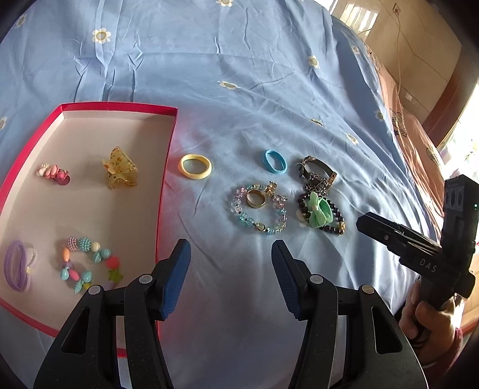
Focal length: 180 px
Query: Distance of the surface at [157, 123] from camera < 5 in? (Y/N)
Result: N
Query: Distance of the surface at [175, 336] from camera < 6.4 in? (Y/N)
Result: Y
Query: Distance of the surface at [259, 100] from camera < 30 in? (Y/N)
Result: Y
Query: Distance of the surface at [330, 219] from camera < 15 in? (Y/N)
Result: Y
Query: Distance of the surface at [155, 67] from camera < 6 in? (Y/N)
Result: N
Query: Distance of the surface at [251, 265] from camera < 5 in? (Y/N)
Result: N
